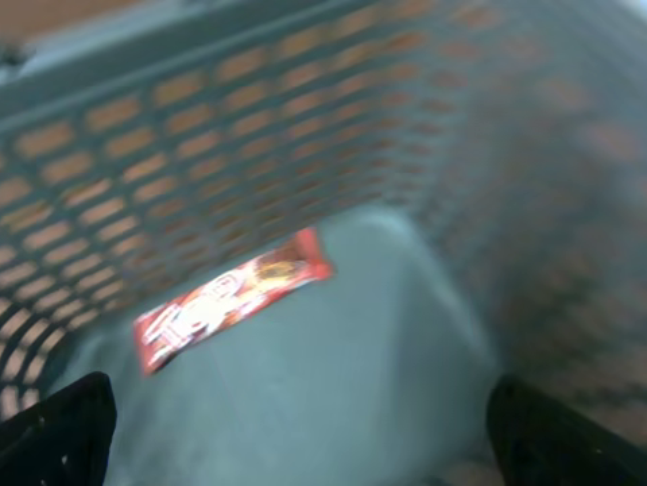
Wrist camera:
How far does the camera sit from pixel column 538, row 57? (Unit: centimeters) ~22.9cm
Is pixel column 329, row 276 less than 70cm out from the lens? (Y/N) Y
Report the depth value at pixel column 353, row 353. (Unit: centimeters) ~37.4cm
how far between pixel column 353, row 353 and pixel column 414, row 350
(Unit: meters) ~0.051m
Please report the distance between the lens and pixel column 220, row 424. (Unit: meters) ~0.350m
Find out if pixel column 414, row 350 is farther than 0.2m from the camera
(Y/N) Y
